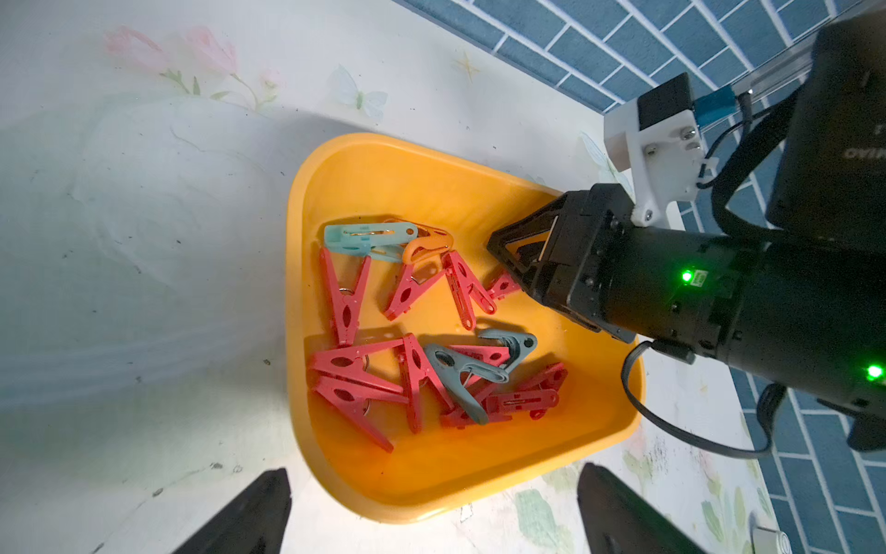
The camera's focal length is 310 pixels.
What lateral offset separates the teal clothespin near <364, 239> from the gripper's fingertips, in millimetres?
left by 43

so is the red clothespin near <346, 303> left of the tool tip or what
Yes.

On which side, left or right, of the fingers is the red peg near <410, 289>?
left

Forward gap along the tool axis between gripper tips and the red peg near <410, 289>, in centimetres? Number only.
12.7

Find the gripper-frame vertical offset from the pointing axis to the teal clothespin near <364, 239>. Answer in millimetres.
up by 30

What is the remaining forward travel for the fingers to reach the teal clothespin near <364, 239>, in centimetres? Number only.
12.5

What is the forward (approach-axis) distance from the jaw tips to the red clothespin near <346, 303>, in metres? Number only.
0.098

